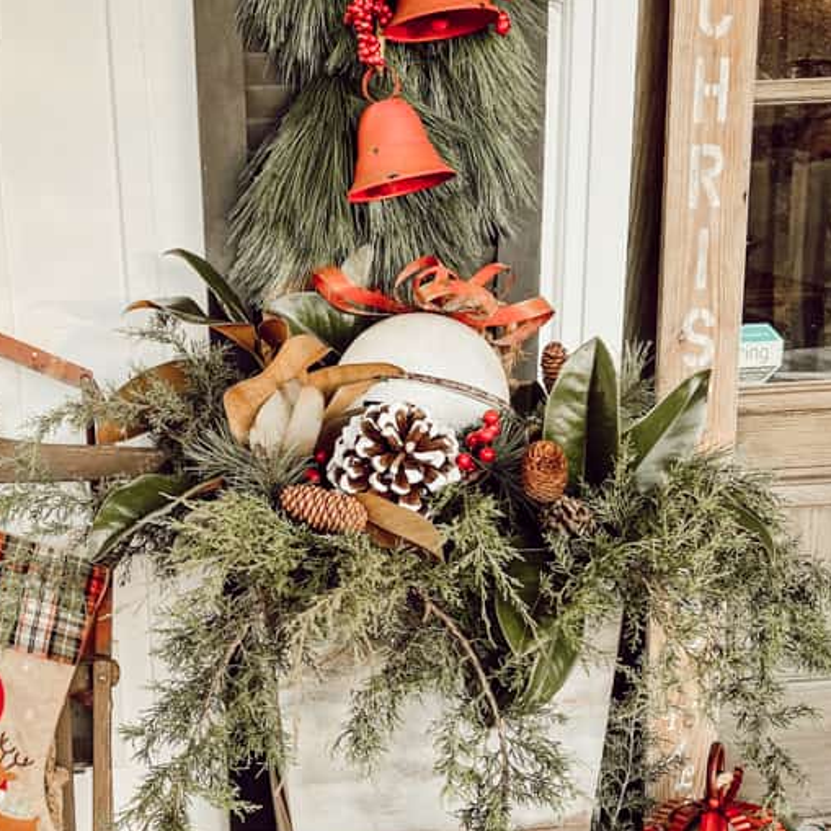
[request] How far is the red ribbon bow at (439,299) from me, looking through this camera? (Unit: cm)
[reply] 173.5 centimetres.
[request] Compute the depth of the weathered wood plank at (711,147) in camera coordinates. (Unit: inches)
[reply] Roughly 76.1 inches from the viewpoint.
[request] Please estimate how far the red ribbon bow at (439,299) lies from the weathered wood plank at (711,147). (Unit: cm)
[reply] It comes to 46.0 centimetres.
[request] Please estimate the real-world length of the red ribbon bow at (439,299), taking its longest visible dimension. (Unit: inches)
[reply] I'd put the red ribbon bow at (439,299) at 10.7 inches.
